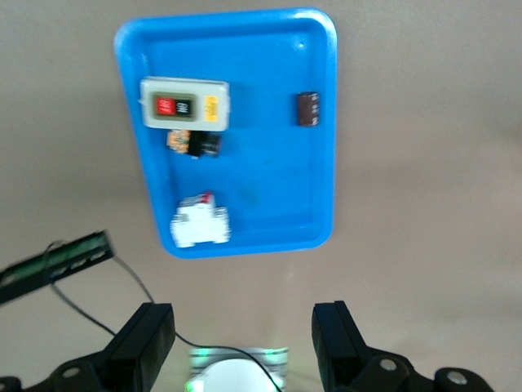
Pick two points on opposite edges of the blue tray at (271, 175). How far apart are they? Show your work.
Real size ≈ 26.0 cm
Edges: (136, 140), (334, 127)
Apparent size = sqrt((334 - 136)^2 + (140 - 127)^2) = 198 px
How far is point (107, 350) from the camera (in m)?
0.123
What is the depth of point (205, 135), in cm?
41.8
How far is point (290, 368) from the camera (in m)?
0.668
